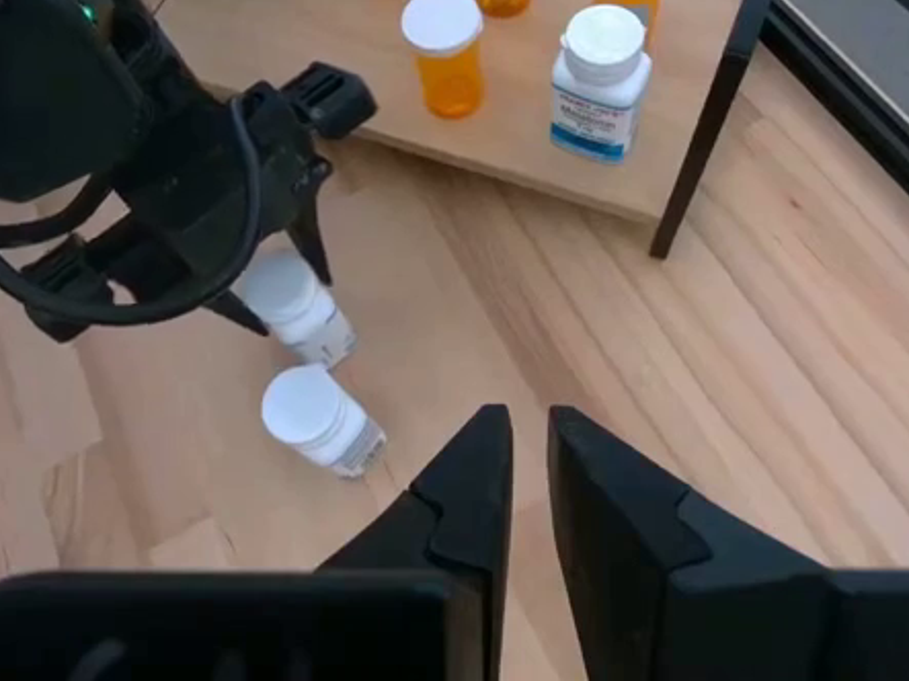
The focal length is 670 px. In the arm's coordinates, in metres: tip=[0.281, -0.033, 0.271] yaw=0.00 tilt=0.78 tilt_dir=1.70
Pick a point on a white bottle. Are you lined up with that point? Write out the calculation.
White bottle: at (602, 66)
Spot straight below the gripper: (552, 554)
Error right in the image: about 0.036 m
Error up in the image: about 0.221 m
Image right, in the arm's axes = (cos(yaw), sin(yaw)) = (cos(0.00), sin(0.00)) = (1.000, 0.000)
Image up, in the arm's axes = (-sin(yaw), cos(yaw)) = (0.000, 1.000)
Move = error right * image right + error up * image up = 0.036 * (1.000, 0.000) + 0.221 * (0.000, 1.000) = (0.036, 0.221) m
Goal = tip + move = (0.281, -0.033) + (0.036, 0.221) = (0.317, 0.188) m
Distance to move = sqrt(0.036^2 + 0.221^2) = 0.224 m
Lined up (within 0.02 m)? 0.224 >= 0.02, so no
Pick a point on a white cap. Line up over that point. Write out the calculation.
White cap: at (442, 13)
Spot straight below the gripper: (552, 554)
Error right in the image: about -0.048 m
Error up in the image: about 0.280 m
Image right, in the arm's axes = (cos(yaw), sin(yaw)) = (cos(0.00), sin(0.00)) = (1.000, 0.000)
Image up, in the arm's axes = (-sin(yaw), cos(yaw)) = (0.000, 1.000)
Move = error right * image right + error up * image up = -0.048 * (1.000, 0.000) + 0.280 * (0.000, 1.000) = (-0.048, 0.280) m
Goal = tip + move = (0.281, -0.033) + (-0.048, 0.280) = (0.233, 0.247) m
Distance to move = sqrt((-0.048)^2 + 0.280^2) = 0.284 m
Already lined up (within 0.02 m)? 0.284 >= 0.02, so no
